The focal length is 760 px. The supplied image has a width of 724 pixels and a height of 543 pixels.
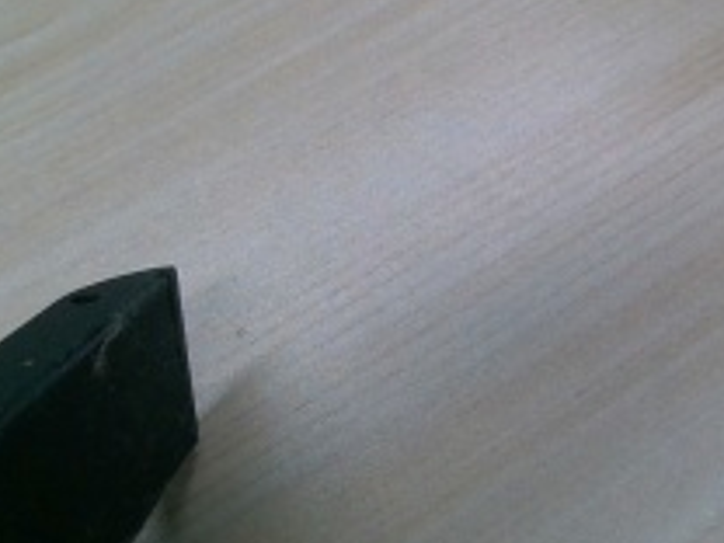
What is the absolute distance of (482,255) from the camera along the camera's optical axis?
0.10 meters

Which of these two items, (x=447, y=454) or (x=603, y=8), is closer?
(x=447, y=454)

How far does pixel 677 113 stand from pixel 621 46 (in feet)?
0.05

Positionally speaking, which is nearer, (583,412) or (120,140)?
(583,412)

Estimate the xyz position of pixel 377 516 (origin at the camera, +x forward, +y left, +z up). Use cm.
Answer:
(9.3, -0.2, -3.0)

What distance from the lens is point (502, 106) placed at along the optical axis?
11.6cm

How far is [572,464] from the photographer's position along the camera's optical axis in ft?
0.30

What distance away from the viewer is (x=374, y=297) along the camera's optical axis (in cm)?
10.5

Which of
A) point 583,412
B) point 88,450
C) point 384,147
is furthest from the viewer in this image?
point 384,147

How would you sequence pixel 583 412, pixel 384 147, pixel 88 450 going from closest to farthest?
pixel 88 450 < pixel 583 412 < pixel 384 147

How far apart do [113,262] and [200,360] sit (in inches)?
0.81

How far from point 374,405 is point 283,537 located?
0.062 ft

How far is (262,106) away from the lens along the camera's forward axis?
123mm

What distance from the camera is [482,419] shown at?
96mm

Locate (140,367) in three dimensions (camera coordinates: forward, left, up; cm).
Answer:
(8.0, 2.1, -0.9)

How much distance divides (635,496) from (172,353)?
0.06 metres

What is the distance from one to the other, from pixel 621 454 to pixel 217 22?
3.75 inches

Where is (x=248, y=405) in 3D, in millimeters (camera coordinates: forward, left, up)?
(101, 14, -17)

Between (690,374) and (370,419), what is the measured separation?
4.2 cm

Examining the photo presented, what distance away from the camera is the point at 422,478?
94mm

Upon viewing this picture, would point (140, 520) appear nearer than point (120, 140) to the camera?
Yes

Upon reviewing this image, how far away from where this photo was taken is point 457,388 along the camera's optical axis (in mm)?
98

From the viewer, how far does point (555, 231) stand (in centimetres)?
10.5
